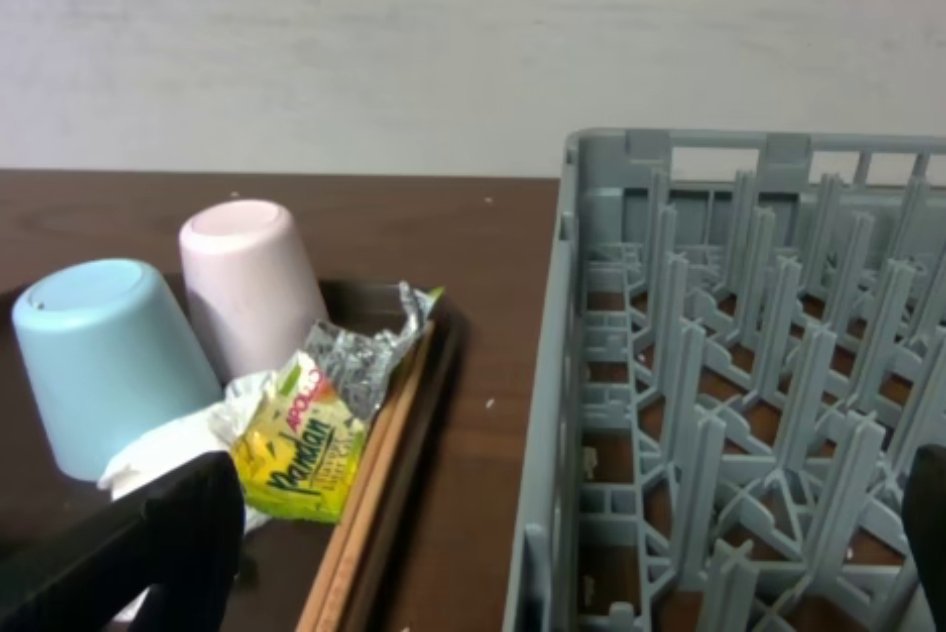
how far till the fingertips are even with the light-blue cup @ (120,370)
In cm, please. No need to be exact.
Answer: 16 centimetres
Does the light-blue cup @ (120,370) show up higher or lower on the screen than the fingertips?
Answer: higher
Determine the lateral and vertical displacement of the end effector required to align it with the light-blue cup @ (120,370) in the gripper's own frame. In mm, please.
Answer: 196 millimetres left; 86 millimetres down
